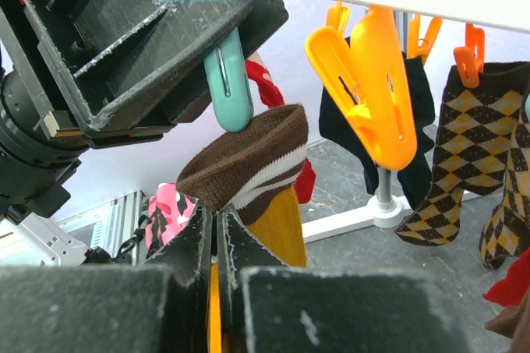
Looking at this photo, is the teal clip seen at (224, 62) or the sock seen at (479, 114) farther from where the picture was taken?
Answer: sock
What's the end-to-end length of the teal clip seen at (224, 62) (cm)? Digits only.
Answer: 3.2
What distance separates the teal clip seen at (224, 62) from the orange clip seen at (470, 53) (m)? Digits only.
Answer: 0.315
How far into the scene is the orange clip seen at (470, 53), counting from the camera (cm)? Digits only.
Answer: 31.9
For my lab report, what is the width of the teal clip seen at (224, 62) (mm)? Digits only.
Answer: 15
